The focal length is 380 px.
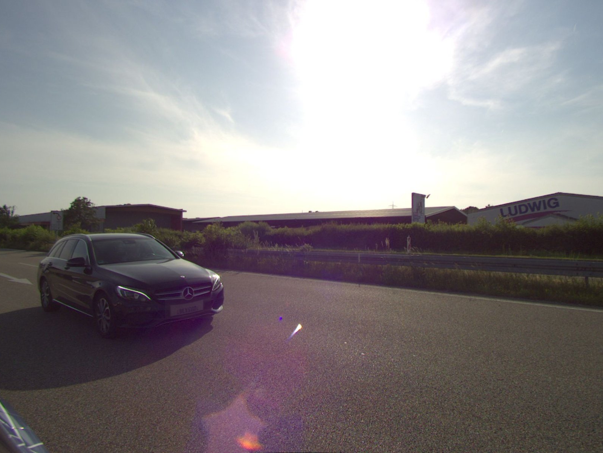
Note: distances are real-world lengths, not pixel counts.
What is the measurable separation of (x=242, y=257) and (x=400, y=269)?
23.0ft

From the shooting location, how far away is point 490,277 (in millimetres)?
9155

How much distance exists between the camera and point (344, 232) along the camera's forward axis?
38621 millimetres

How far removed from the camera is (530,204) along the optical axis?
45414 millimetres

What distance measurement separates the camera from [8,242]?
1691 inches

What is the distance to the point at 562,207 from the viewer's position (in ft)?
142

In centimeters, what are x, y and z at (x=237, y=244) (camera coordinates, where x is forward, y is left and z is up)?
(1575, 268, -75)

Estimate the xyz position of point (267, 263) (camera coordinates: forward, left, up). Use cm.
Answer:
(1438, 131, -136)

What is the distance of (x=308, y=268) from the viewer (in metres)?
12.4

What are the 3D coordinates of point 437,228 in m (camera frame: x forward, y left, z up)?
(33.11, -12.03, -0.21)

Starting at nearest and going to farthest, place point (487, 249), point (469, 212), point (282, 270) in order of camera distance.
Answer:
point (282, 270)
point (487, 249)
point (469, 212)

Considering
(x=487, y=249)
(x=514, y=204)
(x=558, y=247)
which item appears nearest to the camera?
(x=558, y=247)

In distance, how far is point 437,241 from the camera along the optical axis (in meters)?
31.9

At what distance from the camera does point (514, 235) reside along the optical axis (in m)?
28.4

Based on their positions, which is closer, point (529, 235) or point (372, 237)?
point (529, 235)

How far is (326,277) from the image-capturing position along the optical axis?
11.3m

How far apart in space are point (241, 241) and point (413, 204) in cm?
3267

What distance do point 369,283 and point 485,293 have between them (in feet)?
9.33

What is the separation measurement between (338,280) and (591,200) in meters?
43.8

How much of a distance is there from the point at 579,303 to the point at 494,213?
45307mm

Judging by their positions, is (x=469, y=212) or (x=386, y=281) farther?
(x=469, y=212)

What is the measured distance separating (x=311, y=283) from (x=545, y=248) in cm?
2381

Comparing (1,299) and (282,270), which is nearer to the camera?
(1,299)
